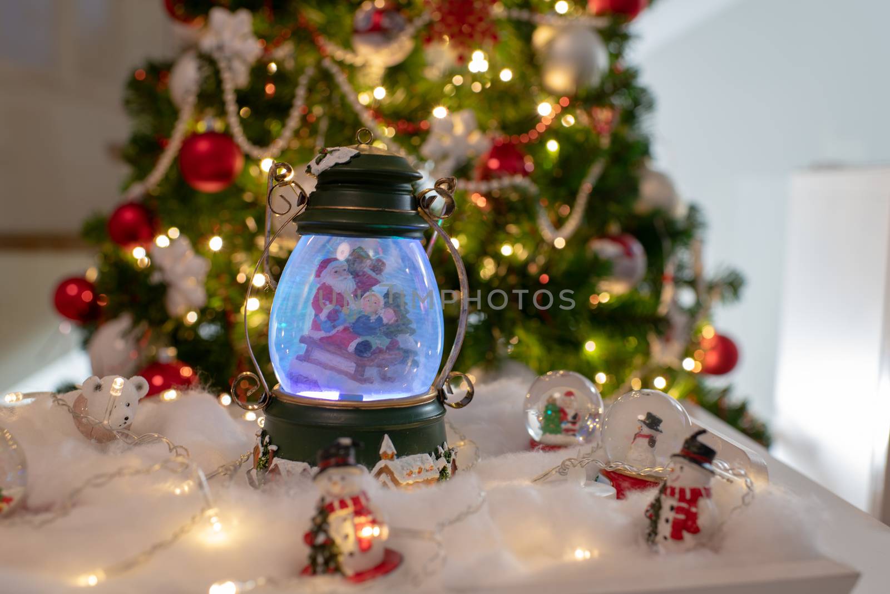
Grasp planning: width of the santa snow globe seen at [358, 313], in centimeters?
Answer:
Measured across, the santa snow globe seen at [358, 313] comes to 15.7cm.
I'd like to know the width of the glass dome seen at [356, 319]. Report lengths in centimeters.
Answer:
Width-wise, the glass dome seen at [356, 319] comes in at 11.9cm.
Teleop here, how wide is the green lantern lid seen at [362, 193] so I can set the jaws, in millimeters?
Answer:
The true width of the green lantern lid seen at [362, 193] is 77mm.
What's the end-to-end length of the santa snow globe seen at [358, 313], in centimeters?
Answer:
In the real world, the longest dimension of the santa snow globe seen at [358, 313] is about 23.5cm.
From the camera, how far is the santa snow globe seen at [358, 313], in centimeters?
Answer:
The santa snow globe seen at [358, 313] has a depth from the camera of 79.1cm.
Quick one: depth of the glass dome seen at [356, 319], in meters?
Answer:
Relative to the camera, the glass dome seen at [356, 319] sits at a depth of 0.791m.
